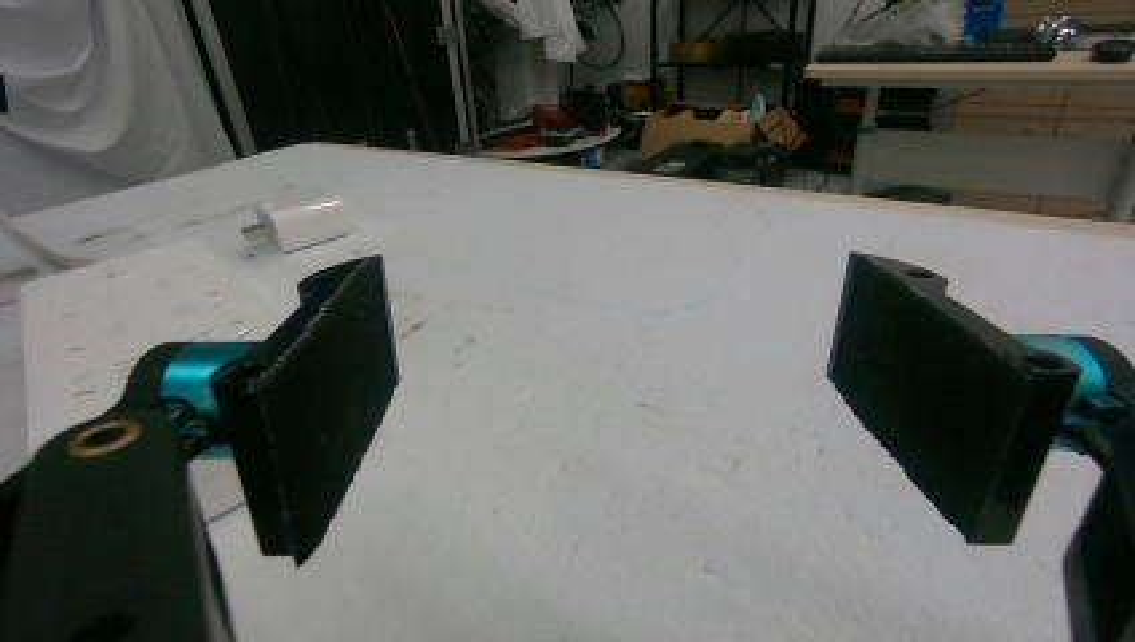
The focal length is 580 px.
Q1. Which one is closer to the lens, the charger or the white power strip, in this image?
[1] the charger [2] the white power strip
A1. 2

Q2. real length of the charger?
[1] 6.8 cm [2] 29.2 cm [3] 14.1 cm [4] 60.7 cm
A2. 1

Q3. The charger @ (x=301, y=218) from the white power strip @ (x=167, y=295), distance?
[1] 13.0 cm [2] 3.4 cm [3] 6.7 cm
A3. 1

